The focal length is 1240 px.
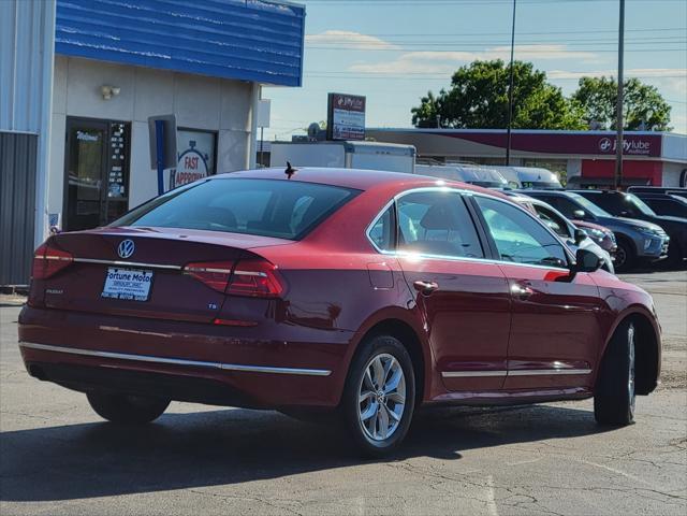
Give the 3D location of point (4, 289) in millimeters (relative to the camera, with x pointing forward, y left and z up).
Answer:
(17719, 4858, -454)

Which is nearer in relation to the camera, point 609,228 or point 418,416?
point 418,416

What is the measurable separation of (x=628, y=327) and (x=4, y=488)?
4.57m

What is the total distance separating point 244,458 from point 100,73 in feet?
52.2

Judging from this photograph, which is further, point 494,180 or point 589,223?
point 494,180

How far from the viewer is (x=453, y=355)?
725 cm

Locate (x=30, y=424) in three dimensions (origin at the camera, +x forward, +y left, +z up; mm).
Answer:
(7594, 1923, -1019)

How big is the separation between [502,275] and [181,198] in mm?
2014

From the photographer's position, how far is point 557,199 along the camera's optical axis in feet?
91.4

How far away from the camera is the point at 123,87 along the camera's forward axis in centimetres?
2212

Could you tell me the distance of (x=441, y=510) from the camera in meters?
5.88

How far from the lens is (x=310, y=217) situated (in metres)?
6.82

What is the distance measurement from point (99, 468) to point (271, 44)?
715 inches

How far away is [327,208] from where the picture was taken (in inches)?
271

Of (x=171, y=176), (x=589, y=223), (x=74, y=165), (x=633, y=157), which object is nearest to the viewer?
(x=171, y=176)

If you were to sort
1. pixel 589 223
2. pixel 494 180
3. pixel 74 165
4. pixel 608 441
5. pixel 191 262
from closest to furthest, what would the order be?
1. pixel 191 262
2. pixel 608 441
3. pixel 74 165
4. pixel 589 223
5. pixel 494 180

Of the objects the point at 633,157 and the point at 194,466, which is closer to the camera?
the point at 194,466

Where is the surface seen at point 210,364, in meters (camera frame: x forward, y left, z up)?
(6.12, 0.66, -0.53)

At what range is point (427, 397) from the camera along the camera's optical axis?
23.4ft

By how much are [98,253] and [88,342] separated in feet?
1.55

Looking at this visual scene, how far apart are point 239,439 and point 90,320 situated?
56.4 inches

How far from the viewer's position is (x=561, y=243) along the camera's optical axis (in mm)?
8445

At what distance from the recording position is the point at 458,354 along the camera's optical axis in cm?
728
